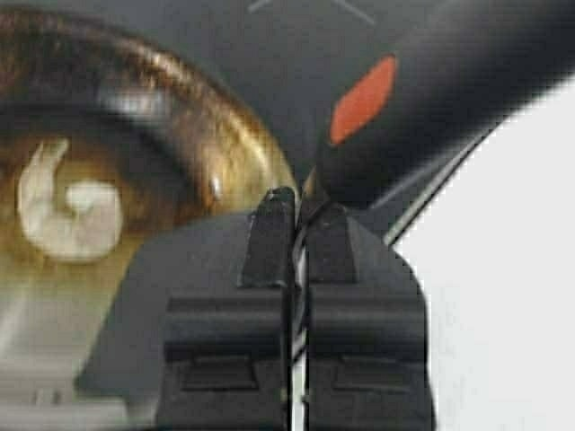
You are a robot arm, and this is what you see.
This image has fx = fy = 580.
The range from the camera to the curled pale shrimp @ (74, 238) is 28.9 cm.
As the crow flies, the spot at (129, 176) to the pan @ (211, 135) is 4.8 cm.
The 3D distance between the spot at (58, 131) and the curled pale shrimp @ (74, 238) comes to 5.9 cm.
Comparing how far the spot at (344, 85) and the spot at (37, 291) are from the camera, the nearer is the spot at (37, 291).
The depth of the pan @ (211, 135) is 30.8 cm.
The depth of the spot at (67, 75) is 30.4 cm.
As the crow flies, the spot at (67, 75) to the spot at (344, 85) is 17.4 cm.
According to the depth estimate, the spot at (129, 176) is 30.4 cm from the camera.
